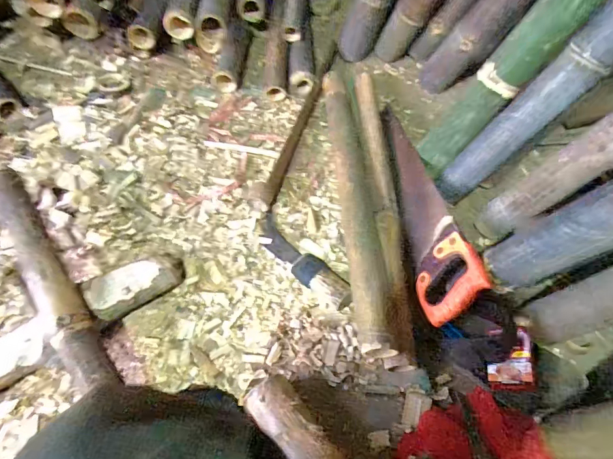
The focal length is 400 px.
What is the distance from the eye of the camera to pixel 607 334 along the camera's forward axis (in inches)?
24.74

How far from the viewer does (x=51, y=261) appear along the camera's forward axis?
1.935 feet

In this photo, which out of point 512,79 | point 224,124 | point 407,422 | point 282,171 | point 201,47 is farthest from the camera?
point 201,47

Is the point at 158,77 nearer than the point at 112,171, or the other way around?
the point at 112,171

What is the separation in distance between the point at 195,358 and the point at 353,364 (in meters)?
0.246

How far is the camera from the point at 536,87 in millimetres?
602

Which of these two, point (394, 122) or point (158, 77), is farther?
point (158, 77)

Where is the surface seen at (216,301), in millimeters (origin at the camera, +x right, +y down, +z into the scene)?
(-152, 122, 677)

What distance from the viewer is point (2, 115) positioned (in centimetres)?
88.8

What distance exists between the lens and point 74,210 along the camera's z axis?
0.763m

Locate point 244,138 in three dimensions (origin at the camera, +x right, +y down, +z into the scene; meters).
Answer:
(-0.133, -0.196, 0.860)

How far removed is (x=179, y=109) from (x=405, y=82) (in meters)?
0.531

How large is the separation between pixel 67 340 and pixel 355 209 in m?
0.464

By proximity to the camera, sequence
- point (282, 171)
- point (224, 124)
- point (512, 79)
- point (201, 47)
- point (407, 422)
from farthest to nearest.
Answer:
point (201, 47) → point (224, 124) → point (282, 171) → point (512, 79) → point (407, 422)

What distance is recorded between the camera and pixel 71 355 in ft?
1.812

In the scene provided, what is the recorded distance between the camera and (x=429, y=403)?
59.1cm

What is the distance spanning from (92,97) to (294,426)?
824mm

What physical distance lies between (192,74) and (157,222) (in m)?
0.432

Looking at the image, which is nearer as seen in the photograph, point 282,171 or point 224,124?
point 282,171

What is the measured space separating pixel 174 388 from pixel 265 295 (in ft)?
0.647

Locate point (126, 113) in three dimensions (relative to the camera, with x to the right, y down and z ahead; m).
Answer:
(-0.400, -0.259, 0.888)

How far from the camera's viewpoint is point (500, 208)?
2.205 feet

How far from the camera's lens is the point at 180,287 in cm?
68.8
